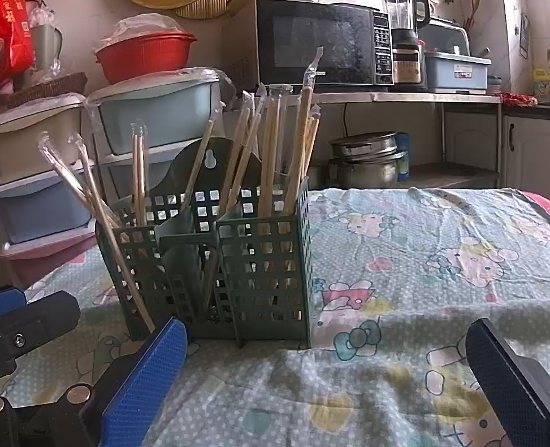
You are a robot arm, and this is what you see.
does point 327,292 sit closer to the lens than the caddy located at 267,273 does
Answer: No
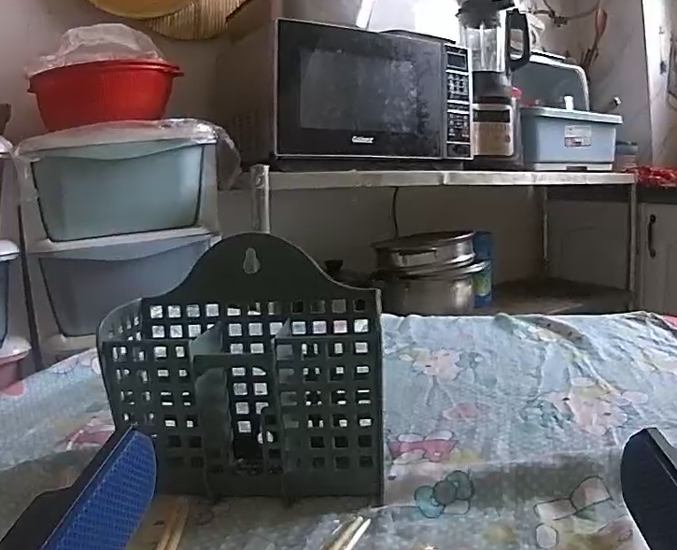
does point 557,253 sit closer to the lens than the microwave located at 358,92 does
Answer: No
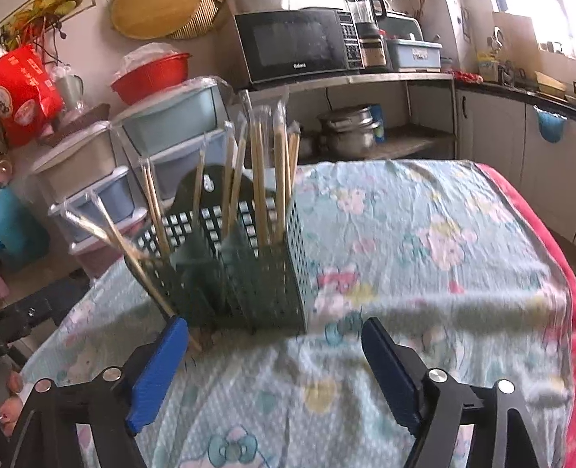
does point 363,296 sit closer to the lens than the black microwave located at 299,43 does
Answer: Yes
